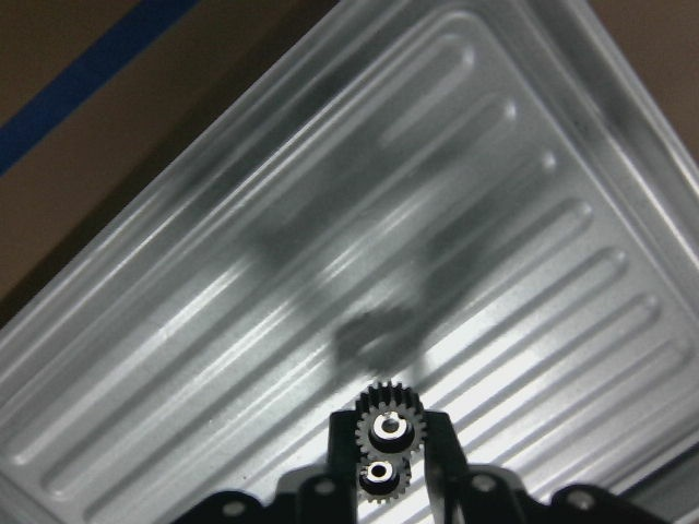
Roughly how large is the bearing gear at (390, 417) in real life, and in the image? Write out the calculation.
Actual span ≈ 2.2 cm
Edge pixels: (389, 459), (392, 384)
Apparent span = √((392 − 389)² + (459 − 384)²) = 75 px
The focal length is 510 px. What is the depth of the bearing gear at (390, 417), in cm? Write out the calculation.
Distance from the camera = focal length × actual span ÷ apparent span = 510 × 2.2 ÷ 75 = 15.0 cm
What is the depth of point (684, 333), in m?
0.168
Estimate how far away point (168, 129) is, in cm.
15.3
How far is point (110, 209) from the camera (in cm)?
15.9
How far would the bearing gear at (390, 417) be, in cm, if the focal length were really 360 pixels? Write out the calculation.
Distance from the camera = focal length × actual span ÷ apparent span = 360 × 2.2 ÷ 75 = 10.6 cm
